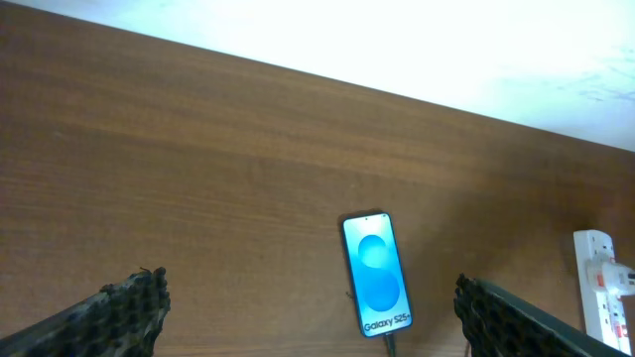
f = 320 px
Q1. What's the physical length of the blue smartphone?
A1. Approx. 15.9cm.

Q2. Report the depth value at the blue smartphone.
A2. Approx. 43.6cm.

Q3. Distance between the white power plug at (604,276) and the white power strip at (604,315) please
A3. Approx. 6.9cm.

